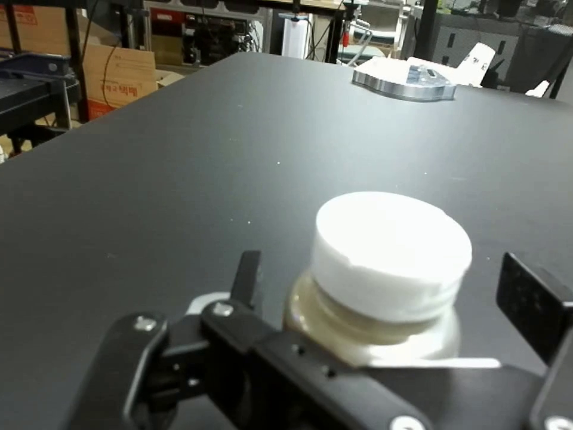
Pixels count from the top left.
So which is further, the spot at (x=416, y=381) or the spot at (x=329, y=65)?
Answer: the spot at (x=329, y=65)
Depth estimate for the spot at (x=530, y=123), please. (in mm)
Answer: 685 mm
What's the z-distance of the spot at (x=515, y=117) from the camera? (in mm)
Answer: 706 mm
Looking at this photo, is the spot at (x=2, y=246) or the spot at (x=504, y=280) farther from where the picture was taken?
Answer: the spot at (x=2, y=246)
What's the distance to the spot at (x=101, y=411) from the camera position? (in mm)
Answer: 81 mm
